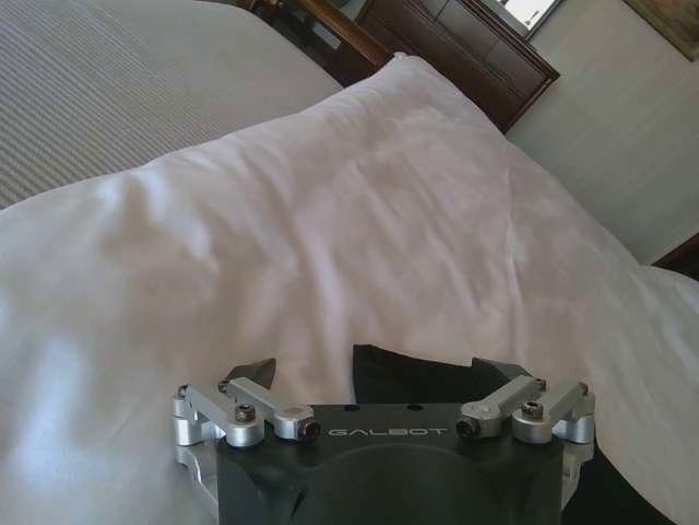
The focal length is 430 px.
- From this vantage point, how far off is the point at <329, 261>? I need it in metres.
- 0.302 metres
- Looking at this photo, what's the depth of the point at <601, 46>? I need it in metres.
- 2.709 metres
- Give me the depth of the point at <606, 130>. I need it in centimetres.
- 290.6 centimetres
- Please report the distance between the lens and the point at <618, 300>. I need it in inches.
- 28.1 inches
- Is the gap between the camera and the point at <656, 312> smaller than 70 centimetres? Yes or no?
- no
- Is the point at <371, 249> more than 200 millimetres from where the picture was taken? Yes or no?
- yes
